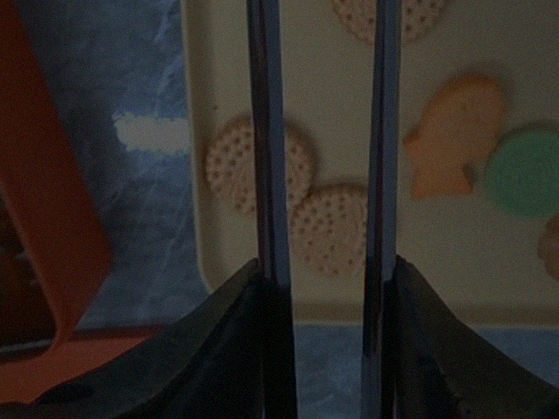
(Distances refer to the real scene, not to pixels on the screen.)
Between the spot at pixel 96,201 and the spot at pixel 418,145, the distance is sixteen centimetres.
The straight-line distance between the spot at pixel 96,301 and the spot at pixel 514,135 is twenty-three centimetres.
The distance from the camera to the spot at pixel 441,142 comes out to twenty-eight centimetres.
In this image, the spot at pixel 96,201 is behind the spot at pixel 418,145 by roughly four centimetres.
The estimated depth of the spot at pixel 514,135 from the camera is twenty-eight centimetres.
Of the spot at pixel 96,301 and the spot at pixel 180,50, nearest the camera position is the spot at pixel 180,50.
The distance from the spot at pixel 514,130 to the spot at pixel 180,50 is fifteen centimetres.
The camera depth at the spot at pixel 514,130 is twenty-nine centimetres.
